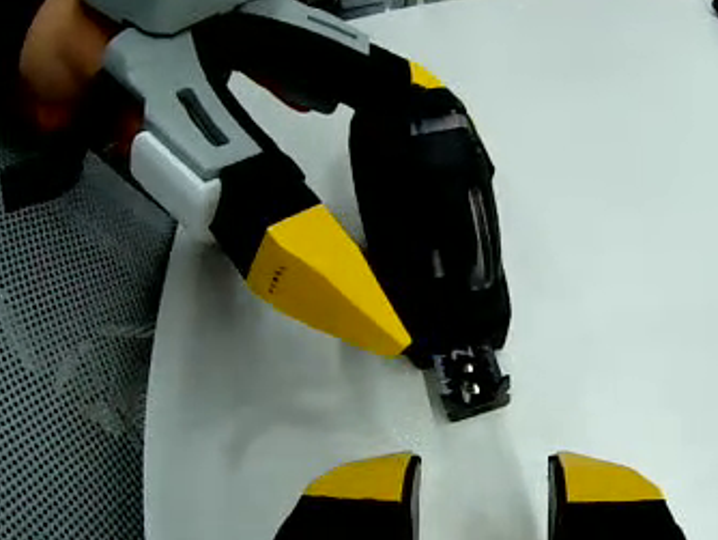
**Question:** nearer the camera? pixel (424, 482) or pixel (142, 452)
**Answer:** pixel (424, 482)

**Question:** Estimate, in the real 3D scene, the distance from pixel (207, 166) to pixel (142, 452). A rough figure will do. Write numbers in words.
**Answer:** seventeen centimetres

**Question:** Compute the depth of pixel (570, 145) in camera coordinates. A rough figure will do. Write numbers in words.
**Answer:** twenty-four centimetres

